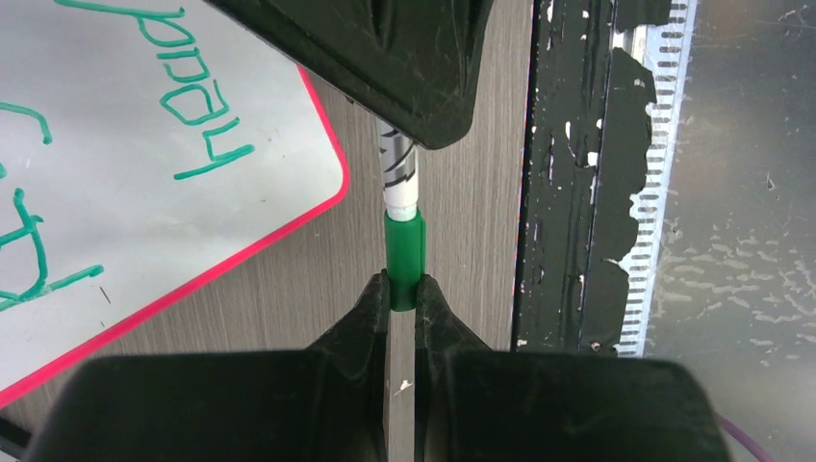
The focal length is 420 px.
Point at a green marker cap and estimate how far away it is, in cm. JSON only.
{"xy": [403, 231], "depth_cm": 12.1}
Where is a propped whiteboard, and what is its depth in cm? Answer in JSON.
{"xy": [171, 158], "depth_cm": 22.2}
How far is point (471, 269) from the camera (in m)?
0.37
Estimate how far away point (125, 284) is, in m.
0.20
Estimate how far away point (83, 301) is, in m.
0.18
